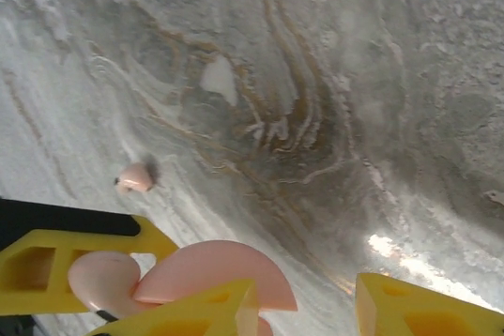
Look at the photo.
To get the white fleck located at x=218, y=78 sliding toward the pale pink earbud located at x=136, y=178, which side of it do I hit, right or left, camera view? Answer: Right.
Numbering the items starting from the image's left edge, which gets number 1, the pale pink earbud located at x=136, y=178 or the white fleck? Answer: The pale pink earbud.
